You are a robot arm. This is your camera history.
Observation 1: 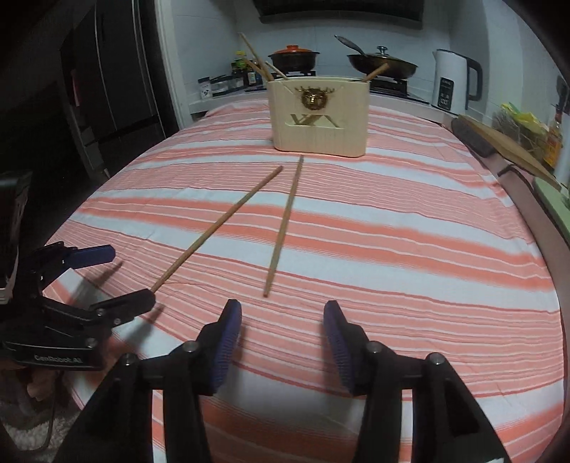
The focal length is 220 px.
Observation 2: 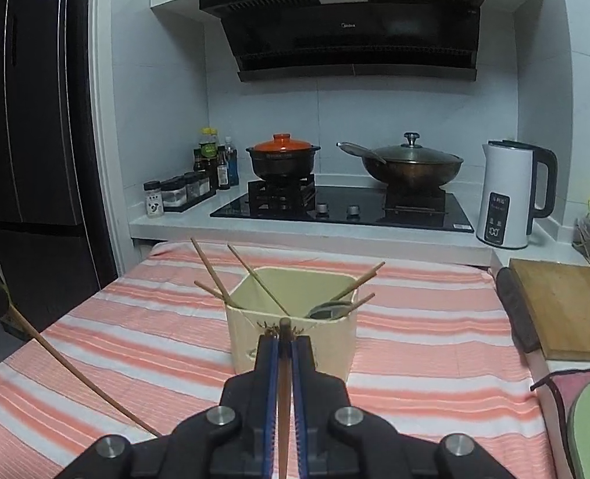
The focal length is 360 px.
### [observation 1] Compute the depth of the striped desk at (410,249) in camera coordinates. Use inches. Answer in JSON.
{"value_in": 7.0}

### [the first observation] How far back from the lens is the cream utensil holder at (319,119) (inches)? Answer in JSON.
{"value_in": 11.4}

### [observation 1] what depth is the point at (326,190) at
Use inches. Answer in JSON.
{"value_in": 9.9}

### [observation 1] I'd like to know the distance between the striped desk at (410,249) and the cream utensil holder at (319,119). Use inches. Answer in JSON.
{"value_in": 9.2}

